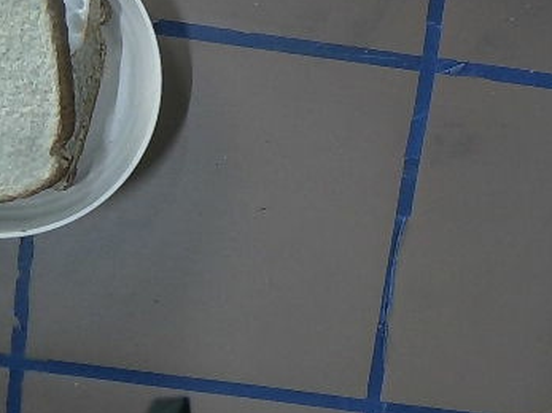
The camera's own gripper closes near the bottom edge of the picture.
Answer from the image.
Compute the lateral displacement of the plate at (136, 80) from the center of the fingertips. Answer: 153 millimeters left
How far does the hand need to go straight ahead to be even with the plate at (136, 80)? Answer: 316 millimeters
